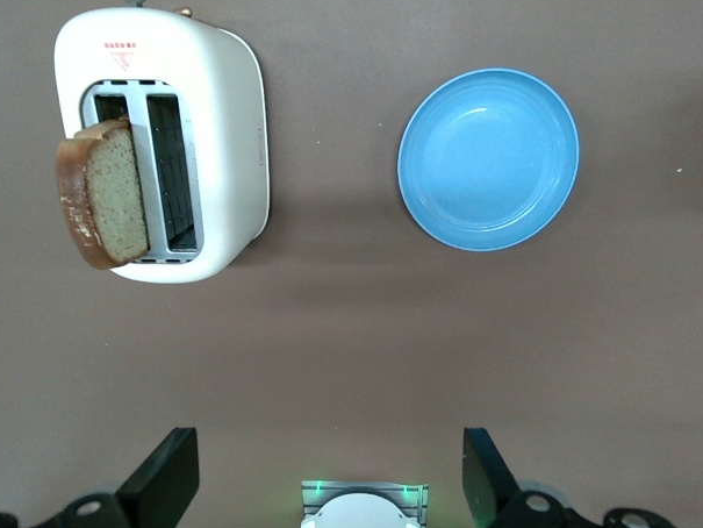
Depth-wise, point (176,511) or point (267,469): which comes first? Point (176,511)
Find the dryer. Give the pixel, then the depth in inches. The camera can't see the dryer from here.
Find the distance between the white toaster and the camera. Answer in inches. 14.2 inches
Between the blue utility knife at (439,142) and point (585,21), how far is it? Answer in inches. I don't see any blue utility knife in this image.
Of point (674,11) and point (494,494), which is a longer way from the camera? Point (674,11)
